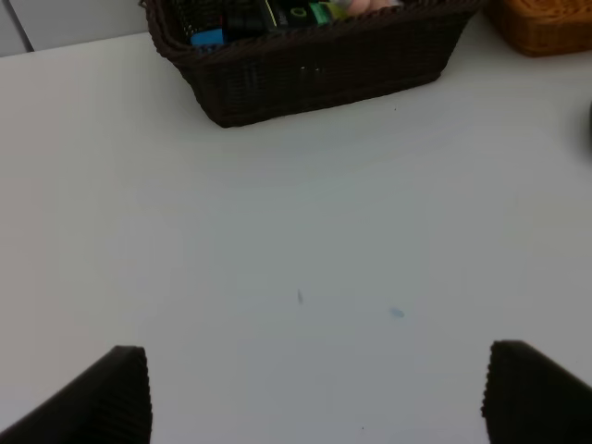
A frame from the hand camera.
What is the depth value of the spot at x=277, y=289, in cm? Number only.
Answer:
40.5
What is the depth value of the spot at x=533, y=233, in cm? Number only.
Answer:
43.2
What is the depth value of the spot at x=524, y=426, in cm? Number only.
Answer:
10.4
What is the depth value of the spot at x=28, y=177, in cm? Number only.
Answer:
48.9
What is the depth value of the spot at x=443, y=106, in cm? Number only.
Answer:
53.6
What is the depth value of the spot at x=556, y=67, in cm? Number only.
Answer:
56.9
